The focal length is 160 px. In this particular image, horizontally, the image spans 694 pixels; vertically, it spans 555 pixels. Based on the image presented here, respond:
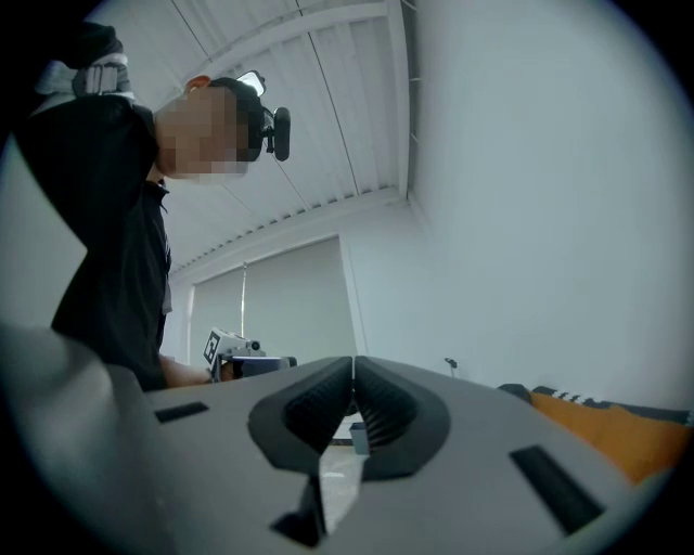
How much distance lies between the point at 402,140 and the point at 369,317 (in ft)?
5.688

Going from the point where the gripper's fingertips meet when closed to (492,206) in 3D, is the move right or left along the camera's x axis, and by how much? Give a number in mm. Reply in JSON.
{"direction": "right", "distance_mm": 778}

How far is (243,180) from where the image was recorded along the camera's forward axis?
58.37 inches

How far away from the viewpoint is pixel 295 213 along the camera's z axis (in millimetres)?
2147

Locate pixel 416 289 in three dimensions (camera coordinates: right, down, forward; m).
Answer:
(0.659, 0.160, 1.586)

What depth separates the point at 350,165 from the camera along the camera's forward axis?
5.335 ft

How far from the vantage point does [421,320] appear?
147.9 cm

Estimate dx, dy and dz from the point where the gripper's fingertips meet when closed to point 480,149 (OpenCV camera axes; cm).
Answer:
(69.6, -72.1, 50.1)

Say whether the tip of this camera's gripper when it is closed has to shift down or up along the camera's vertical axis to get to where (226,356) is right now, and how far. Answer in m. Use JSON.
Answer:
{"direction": "down", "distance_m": 0.080}

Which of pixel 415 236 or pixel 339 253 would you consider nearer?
pixel 415 236

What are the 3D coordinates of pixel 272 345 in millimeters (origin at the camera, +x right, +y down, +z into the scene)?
(-1004, 906, 1877)

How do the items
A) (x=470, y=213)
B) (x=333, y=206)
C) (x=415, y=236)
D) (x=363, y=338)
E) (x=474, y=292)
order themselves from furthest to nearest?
1. (x=333, y=206)
2. (x=415, y=236)
3. (x=363, y=338)
4. (x=474, y=292)
5. (x=470, y=213)

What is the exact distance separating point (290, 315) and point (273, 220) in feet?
4.485

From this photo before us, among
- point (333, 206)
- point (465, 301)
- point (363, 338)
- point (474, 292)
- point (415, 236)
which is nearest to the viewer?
point (474, 292)

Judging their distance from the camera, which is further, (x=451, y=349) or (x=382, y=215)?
(x=382, y=215)

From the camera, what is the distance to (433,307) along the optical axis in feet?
4.879

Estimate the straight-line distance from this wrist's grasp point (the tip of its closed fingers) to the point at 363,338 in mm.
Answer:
1547

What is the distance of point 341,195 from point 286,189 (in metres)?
0.687

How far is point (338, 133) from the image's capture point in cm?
127.1

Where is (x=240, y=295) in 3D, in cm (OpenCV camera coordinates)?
(-174.4, 33.3, 227.3)

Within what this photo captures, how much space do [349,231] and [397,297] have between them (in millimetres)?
993

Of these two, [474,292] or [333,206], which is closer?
[474,292]

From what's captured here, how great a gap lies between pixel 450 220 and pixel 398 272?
723mm

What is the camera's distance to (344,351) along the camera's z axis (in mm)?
1670

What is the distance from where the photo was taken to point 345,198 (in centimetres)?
208.9

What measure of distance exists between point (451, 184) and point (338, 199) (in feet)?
4.683

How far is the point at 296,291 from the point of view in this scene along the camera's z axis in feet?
6.743
